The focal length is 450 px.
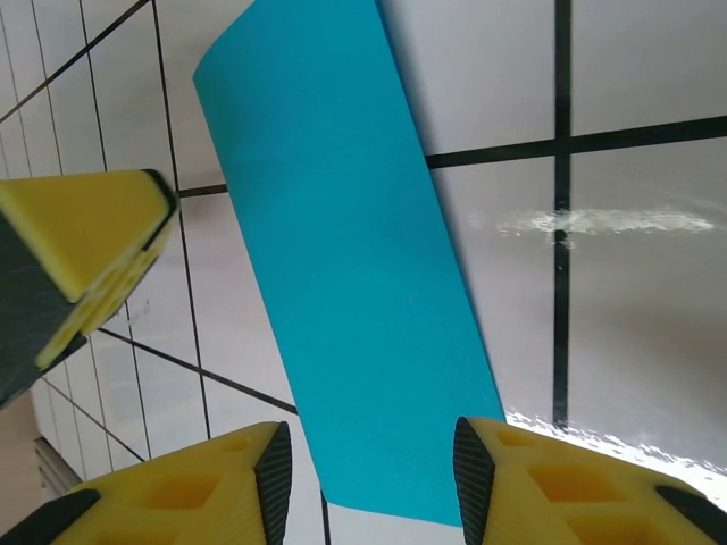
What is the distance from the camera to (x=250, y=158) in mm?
186

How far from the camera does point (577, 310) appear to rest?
0.112 meters

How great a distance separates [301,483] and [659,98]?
19.8cm

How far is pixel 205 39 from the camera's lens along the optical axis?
0.657 feet

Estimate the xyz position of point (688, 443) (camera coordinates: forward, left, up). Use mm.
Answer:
(100, -74, -38)

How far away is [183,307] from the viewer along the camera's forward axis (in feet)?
0.851

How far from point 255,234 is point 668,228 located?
0.482 feet

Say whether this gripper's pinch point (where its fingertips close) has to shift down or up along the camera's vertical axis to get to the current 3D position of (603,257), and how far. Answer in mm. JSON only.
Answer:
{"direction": "up", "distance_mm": 39}

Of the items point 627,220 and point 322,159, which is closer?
point 627,220

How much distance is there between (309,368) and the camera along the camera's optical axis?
186 millimetres

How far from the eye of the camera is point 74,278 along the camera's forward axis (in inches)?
4.52

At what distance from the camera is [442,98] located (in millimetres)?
127

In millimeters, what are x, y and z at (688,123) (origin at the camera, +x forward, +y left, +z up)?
(91, -67, 32)

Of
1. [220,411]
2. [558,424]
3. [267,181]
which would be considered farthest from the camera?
[220,411]

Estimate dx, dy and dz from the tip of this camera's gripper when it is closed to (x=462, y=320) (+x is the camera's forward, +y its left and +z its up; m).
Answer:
(0.041, -0.028, 0.021)

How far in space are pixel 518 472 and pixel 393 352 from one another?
8.8cm

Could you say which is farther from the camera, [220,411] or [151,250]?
[220,411]

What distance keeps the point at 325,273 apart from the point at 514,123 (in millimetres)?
84

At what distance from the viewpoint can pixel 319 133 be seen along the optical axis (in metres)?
0.159

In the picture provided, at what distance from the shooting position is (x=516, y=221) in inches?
4.68

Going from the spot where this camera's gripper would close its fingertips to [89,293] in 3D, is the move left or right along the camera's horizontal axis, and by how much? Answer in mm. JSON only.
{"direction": "left", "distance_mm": 76}

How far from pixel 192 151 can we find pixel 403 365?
15.3 cm

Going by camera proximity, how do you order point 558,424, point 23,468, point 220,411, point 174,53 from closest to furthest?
point 558,424 → point 174,53 → point 220,411 → point 23,468

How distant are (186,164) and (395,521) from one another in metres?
0.192

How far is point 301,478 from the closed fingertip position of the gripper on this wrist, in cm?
13.2

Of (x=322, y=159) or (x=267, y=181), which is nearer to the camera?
(x=322, y=159)

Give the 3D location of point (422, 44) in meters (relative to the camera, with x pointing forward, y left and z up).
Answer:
(0.128, -0.017, 0.067)
